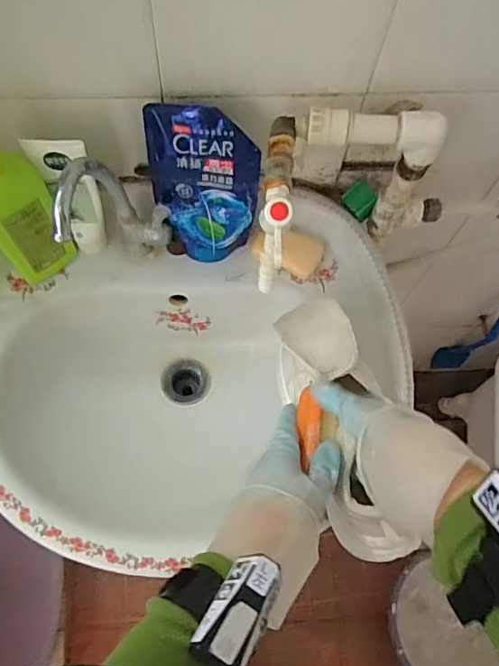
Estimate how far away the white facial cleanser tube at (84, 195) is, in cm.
55.4
